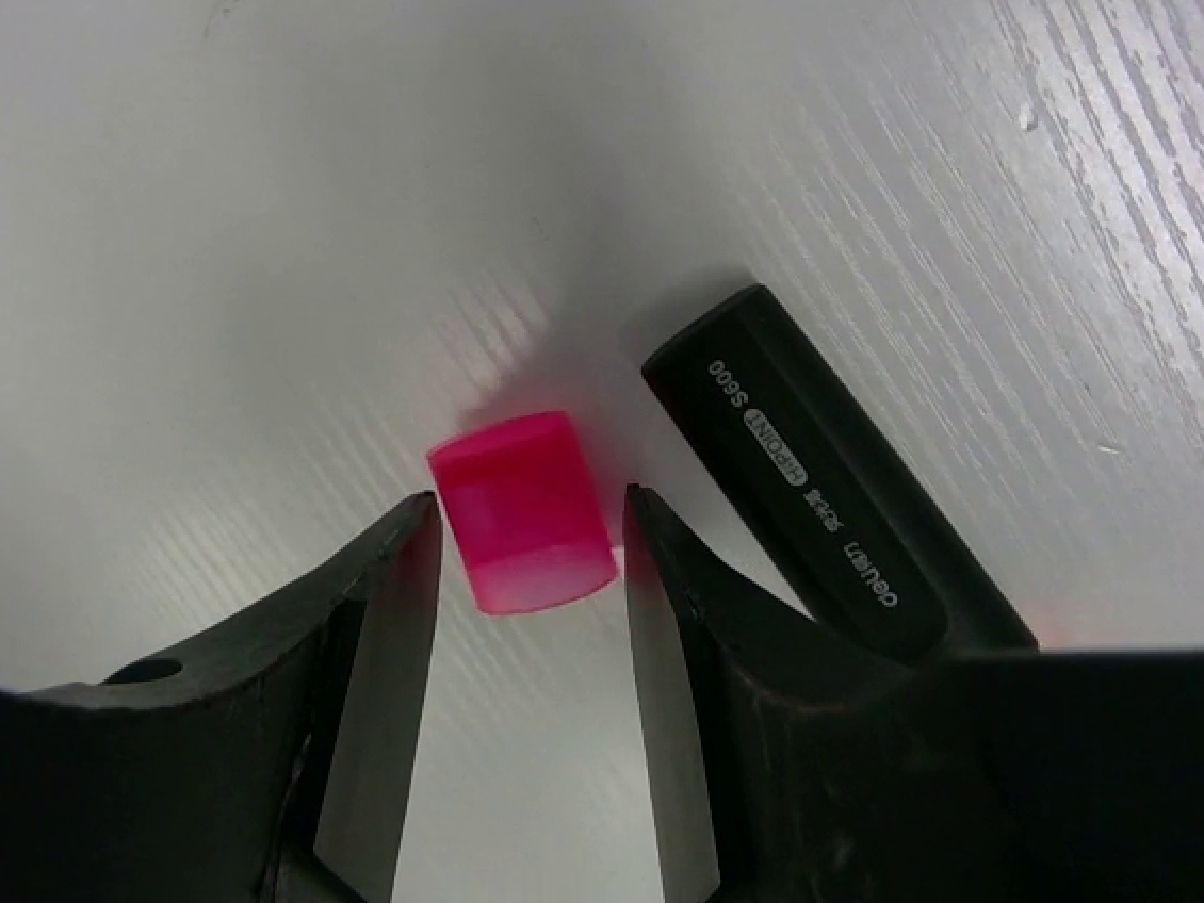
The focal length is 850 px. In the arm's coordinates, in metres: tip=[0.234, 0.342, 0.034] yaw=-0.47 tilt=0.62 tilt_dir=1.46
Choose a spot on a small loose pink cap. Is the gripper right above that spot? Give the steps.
Small loose pink cap: pixel (518, 507)
Where the gripper would land: (530, 506)
Offset right in the picture ≈ 0.000 m
Offset up in the picture ≈ 0.004 m
Picture right, in the arm's axes = (cos(yaw), sin(yaw)) = (cos(-0.47), sin(-0.47)) = (0.892, -0.453)
Picture up, in the arm's axes = (-sin(yaw), cos(yaw)) = (0.453, 0.892)
Move = offset right * picture right + offset up * picture up = 0.000 * (0.892, -0.453) + 0.004 * (0.453, 0.892) = (0.002, 0.004) m
New position = tip + move = (0.234, 0.342) + (0.002, 0.004) = (0.236, 0.346) m
Distance to move = sqrt(0.002^2 + 0.004^2) = 0.004 m
Lined up (within 0.02 m)? 0.004 < 0.02, so yes
